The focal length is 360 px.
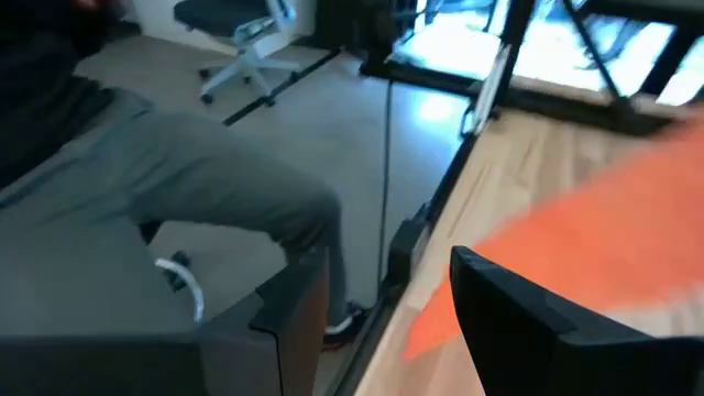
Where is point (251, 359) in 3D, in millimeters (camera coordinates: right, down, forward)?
(-15, 22, 49)

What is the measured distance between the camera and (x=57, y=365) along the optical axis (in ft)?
0.116

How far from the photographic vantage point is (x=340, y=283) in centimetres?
86.7

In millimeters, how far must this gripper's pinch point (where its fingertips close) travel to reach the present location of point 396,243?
233

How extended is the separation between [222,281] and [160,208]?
72.1cm

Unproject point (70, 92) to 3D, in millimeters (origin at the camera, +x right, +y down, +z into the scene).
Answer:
(-449, -166, 549)

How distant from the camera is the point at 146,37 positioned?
118.03 inches

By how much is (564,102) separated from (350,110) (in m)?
1.599

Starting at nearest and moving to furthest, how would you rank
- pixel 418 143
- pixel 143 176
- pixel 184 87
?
pixel 143 176 < pixel 418 143 < pixel 184 87

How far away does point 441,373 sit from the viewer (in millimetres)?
301

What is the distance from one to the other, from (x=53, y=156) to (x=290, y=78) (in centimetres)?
206.1

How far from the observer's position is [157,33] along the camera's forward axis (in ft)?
9.724

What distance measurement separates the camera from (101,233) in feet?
1.666

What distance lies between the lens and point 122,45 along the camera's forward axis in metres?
2.870

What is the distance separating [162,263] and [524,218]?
1.095 metres

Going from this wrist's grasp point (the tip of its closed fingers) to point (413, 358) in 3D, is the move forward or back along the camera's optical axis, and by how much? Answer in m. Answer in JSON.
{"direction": "forward", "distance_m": 0.201}

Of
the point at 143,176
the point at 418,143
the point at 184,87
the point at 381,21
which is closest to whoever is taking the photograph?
the point at 143,176

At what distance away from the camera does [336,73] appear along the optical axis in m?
2.546

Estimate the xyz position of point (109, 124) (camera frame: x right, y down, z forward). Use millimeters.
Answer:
(-423, -127, 598)

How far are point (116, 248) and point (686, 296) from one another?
0.701 metres

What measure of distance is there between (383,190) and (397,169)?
174 mm

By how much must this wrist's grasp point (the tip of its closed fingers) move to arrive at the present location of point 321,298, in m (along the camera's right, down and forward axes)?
(-0.020, 0.007, -0.017)

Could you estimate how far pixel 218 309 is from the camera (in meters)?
1.163

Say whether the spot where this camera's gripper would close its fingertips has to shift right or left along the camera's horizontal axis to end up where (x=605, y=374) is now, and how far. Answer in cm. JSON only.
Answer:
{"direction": "right", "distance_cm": 2.3}

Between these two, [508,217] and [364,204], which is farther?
[364,204]

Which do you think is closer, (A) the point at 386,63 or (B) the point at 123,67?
(A) the point at 386,63

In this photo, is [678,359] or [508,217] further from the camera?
[508,217]
